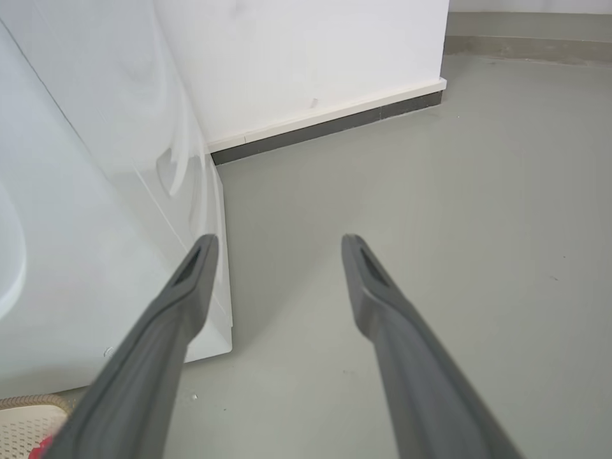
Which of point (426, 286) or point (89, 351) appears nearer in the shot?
point (89, 351)

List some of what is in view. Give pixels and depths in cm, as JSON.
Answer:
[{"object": "dark skirting", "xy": [327, 124], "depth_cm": 92.4}]

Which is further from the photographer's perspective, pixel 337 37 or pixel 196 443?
pixel 337 37

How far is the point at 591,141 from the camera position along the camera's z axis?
0.775 metres

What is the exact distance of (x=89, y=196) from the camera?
0.246 m

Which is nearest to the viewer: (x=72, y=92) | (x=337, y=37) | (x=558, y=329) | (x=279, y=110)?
(x=72, y=92)

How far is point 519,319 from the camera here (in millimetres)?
520

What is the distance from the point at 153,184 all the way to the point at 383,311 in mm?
327

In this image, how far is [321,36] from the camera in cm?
76.0

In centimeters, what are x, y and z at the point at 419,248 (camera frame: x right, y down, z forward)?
(21.8, 3.7, 63.4)

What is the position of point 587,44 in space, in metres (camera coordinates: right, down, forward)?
(0.873, -0.573, 1.008)

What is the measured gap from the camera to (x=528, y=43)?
1.081 metres

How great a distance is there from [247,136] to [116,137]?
644 millimetres

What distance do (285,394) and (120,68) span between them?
494mm

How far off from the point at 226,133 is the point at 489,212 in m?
0.680

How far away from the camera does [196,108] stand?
2.681 feet

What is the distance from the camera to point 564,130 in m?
0.814

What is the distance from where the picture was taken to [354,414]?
1.492ft
